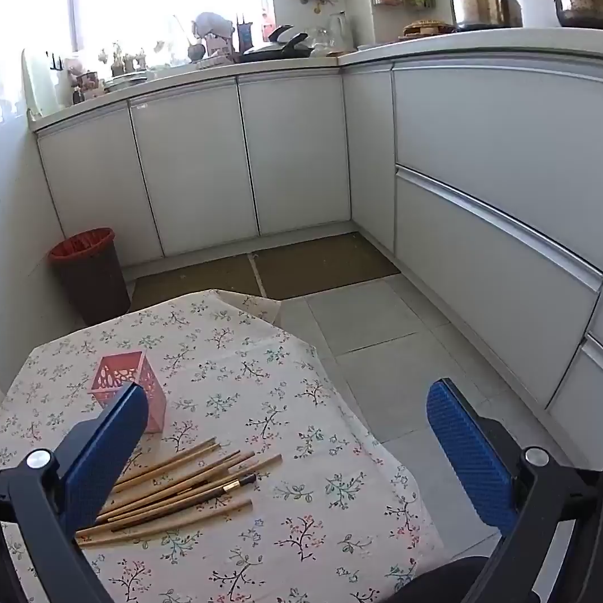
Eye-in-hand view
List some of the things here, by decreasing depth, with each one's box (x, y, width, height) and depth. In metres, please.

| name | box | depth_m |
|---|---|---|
| brown floor mat | [131, 255, 129, 55] | 1.330 |
| brown floor mat | [254, 232, 145, 68] | 1.309 |
| black frying pan | [241, 25, 70, 37] | 1.109 |
| brown trash can | [48, 228, 83, 98] | 1.000 |
| wooden chopstick | [112, 438, 107, 54] | 0.367 |
| wooden chopstick | [76, 474, 181, 64] | 0.348 |
| wooden chopstick | [98, 451, 156, 70] | 0.335 |
| wooden chopstick | [78, 499, 174, 50] | 0.325 |

